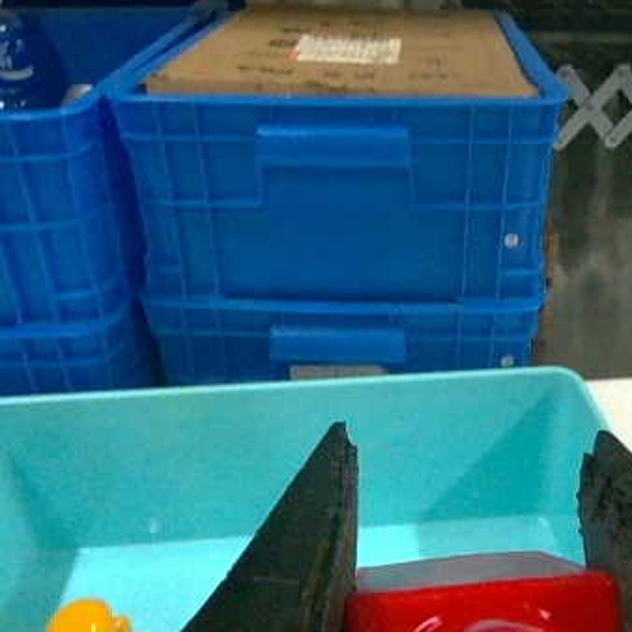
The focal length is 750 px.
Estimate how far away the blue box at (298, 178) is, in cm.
52.7
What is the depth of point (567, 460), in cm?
40.2
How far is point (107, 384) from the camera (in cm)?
56.1
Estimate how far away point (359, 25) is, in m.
0.791
